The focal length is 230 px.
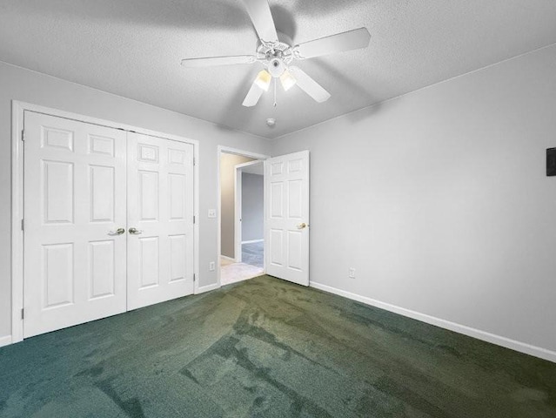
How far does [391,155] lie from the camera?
270 centimetres

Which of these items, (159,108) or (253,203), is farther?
(253,203)

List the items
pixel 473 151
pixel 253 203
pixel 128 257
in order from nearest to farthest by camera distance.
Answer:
1. pixel 473 151
2. pixel 128 257
3. pixel 253 203

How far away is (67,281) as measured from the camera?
2.31 m

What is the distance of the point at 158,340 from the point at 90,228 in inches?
54.5

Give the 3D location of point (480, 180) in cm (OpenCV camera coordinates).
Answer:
(188, -26, 213)

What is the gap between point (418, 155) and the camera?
2502 mm

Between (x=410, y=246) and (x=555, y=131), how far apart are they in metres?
1.45

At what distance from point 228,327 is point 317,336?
88cm

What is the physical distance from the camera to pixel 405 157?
2.60 m

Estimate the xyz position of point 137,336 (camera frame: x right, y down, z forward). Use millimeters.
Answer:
(-1310, 1192, 2152)

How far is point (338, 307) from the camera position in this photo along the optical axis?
2.79 metres

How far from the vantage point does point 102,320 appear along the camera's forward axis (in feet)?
8.01

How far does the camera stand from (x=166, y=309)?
8.93 ft

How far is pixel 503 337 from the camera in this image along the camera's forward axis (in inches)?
79.2

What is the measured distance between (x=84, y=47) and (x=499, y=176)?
11.9 ft

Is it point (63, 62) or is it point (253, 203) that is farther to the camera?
point (253, 203)

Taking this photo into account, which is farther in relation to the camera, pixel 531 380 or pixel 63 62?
pixel 63 62

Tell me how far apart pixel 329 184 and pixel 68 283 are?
10.6 ft

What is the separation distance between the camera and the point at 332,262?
3296 mm

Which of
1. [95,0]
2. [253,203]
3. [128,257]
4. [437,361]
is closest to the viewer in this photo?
[95,0]

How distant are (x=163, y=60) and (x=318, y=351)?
2810 millimetres

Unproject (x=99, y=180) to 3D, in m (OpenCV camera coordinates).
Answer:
(-1.92, -0.31, 2.48)
